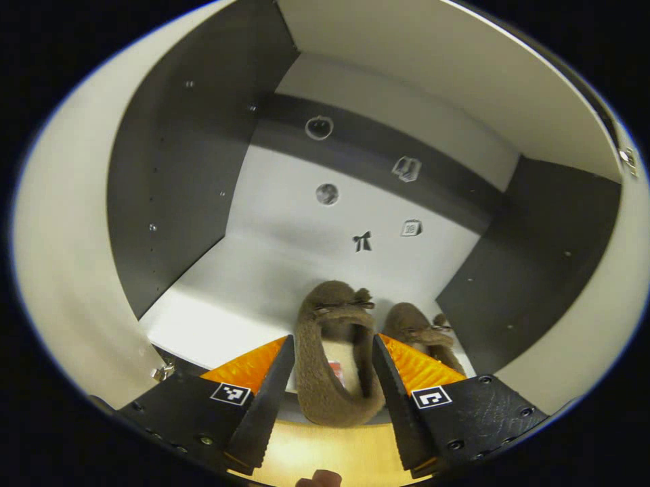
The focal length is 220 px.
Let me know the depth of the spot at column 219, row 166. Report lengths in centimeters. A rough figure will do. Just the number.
26
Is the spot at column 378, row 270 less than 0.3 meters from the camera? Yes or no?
no
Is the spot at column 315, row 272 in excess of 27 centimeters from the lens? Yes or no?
yes
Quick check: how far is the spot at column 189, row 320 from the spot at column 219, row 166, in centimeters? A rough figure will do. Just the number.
23
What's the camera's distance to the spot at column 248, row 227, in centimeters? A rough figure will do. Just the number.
40
